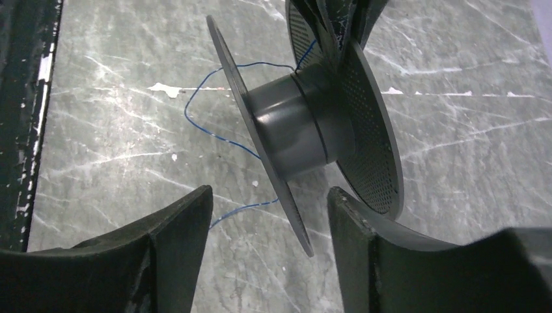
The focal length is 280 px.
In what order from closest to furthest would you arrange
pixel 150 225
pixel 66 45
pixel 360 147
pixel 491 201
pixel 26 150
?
pixel 150 225, pixel 360 147, pixel 26 150, pixel 66 45, pixel 491 201

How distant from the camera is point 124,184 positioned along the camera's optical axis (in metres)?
0.300

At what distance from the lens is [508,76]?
0.430 m

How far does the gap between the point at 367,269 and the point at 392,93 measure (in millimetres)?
350

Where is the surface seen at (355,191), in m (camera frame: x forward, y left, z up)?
(0.244, -0.065, -0.031)

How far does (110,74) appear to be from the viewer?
326 mm

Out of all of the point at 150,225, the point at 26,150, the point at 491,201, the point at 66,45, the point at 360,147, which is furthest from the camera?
the point at 491,201

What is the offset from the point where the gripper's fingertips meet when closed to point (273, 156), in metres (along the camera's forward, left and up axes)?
(0.051, 0.000, 0.018)

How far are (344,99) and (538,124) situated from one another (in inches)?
16.26

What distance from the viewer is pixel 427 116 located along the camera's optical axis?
38.7 centimetres

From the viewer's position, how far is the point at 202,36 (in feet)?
1.174

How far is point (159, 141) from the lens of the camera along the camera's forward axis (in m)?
0.317

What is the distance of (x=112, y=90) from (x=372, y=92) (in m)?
0.304

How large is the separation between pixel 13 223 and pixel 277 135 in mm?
282

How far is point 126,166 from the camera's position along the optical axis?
305 millimetres

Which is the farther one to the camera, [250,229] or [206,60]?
[206,60]

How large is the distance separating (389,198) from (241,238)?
7.14 inches

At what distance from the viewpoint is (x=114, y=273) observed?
0.062 metres

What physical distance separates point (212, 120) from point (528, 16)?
0.549 meters

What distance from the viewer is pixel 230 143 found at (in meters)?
0.331

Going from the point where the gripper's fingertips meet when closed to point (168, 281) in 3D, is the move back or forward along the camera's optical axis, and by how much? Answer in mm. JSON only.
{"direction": "back", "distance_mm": 60}

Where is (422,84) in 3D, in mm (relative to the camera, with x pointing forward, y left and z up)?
(398, -200, 100)

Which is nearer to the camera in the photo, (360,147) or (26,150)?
(360,147)

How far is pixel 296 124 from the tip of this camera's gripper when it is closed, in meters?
0.065

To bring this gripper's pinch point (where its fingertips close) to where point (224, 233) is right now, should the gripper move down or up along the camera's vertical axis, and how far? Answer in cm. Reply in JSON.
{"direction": "down", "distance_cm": 6.6}

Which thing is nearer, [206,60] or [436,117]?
[206,60]

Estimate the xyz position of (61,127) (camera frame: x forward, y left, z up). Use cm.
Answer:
(30.3, 23.8, 3.0)
